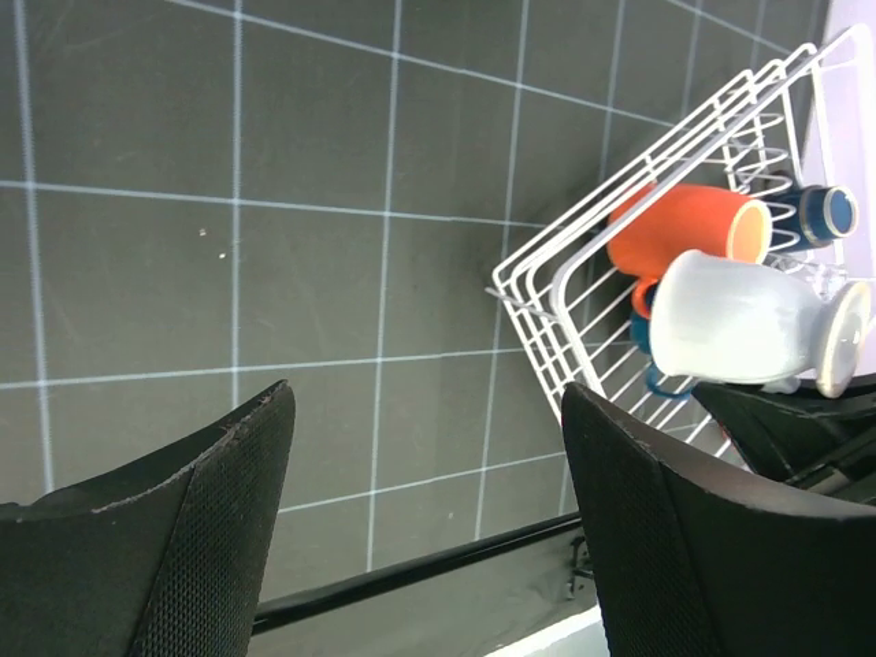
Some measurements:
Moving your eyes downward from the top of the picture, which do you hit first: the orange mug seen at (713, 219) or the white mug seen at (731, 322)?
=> The orange mug.
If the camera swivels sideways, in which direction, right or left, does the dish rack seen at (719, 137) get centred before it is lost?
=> Right.
